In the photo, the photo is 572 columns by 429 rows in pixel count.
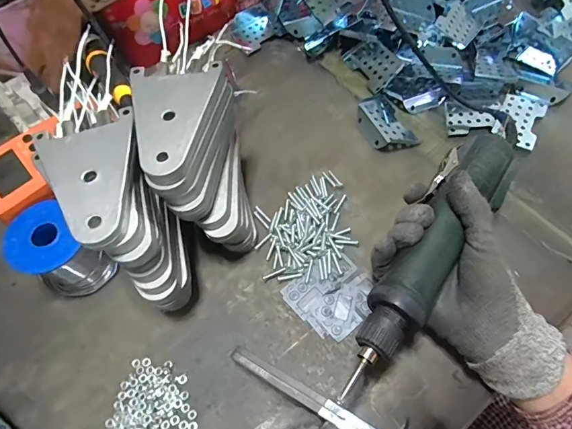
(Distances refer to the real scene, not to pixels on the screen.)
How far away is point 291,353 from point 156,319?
0.403 ft

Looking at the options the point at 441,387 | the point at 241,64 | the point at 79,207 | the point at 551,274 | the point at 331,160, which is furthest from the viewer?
the point at 241,64

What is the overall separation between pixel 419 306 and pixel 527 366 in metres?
0.095

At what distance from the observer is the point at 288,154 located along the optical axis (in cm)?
41.3

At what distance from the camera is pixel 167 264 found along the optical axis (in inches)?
11.37

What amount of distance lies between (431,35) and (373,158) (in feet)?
0.564

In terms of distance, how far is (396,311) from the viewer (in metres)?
0.255

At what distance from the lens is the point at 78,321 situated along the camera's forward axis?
0.353 metres

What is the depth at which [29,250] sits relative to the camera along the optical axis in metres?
0.314

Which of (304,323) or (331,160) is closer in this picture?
(304,323)

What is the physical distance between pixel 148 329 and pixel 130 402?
0.192ft

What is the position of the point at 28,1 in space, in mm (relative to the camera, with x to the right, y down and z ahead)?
(-263, -218, 435)

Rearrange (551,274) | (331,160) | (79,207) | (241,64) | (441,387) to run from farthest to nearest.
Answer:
(241,64), (331,160), (551,274), (441,387), (79,207)

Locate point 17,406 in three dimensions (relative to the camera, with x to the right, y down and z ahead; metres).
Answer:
(-0.215, 0.155, 0.318)

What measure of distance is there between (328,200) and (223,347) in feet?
0.548

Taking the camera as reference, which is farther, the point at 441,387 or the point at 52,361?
the point at 52,361

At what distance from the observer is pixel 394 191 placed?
1.247 feet

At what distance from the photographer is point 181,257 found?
1.048 feet

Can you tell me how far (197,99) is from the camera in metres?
0.290

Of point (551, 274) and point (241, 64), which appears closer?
point (551, 274)

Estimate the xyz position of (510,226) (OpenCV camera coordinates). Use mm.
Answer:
(211, 12, 348)

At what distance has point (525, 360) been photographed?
0.840 feet
